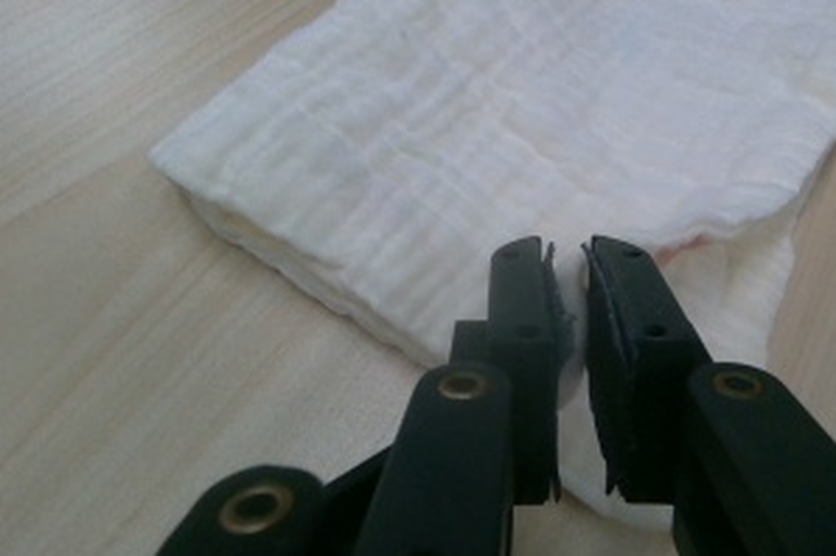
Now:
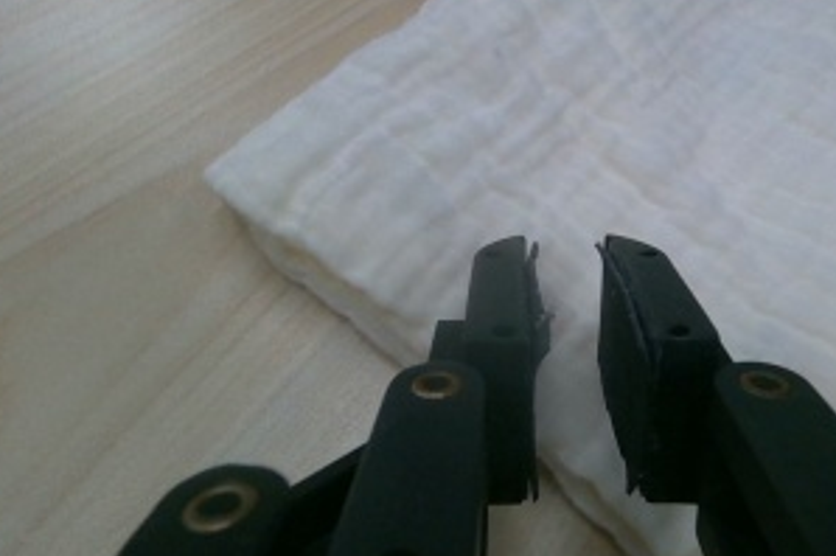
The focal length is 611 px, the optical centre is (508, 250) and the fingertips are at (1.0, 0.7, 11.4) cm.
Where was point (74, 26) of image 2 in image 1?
[31, 38]
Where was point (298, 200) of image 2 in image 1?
[227, 170]
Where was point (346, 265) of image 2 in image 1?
[271, 221]
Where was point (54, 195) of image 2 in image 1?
[17, 184]
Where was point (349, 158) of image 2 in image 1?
[271, 132]
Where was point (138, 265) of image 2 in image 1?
[94, 237]
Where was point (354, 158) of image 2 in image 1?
[276, 132]
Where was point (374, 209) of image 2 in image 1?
[294, 173]
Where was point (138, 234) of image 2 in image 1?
[94, 211]
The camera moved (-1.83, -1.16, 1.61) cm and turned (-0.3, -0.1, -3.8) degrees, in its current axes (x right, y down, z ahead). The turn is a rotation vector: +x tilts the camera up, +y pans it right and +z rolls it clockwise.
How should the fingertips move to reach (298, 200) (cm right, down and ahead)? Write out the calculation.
Same point in image 1: (227, 170)
Lens distortion: small
With the camera's turn undone = (227, 170) rotated by (0.3, 0.1, 3.8) degrees = (234, 148)
Parallax in x = 234 - 298 = -64 px
Pixels from centre = 234 - 508 = -274 px
Depth = (focal length · move right - pixels from centre · move ahead) / parallax = (611 · (-1.83) - (-274) · 1.61) / (-64) = (-1118.13 - (-441.14)) / (-64) = -676.99 / (-64) = 10.6 cm
Right of the camera = (x - centre x) · depth / focal length = (298 - 508) · 10.6 / 611 = -3.6 cm
Down from the camera = (y - centre y) · depth / focal length = (200 - 250) · 10.6 / 611 = -0.9 cm
Offset = (right, down, depth) - fingertips = (-3.6, -0.9, 10.6) - (1.0, 0.7, 11.4) = (-4.6, -1.6, -0.8) cm
Between the fingers? maybe
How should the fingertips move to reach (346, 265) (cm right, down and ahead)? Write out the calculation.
Same point in image 1: (271, 221)
Lens distortion: small
With the camera's turn undone = (271, 221) rotated by (0.3, 0.1, 3.8) degrees = (275, 202)
Parallax in x = 275 - 346 = -71 px
Pixels from centre = 275 - 508 = -233 px
Depth = (focal length · move right - pixels from centre · move ahead) / parallax = (611 · (-1.83) - (-233) · 1.61) / (-71) = (-1118.13 - (-375.13)) / (-71) = -743 / (-71) = 10.5 cm
Right of the camera = (x - centre x) · depth / focal length = (346 - 508) · 10.5 / 611 = -2.8 cm
Down from the camera = (y - centre y) · depth / focal length = (265 - 250) · 10.5 / 611 = 0.3 cm
Offset = (right, down, depth) - fingertips = (-2.8, 0.3, 10.5) - (1.0, 0.7, 11.4) = (-3.8, -0.4, -0.9) cm
Between the fingers? maybe
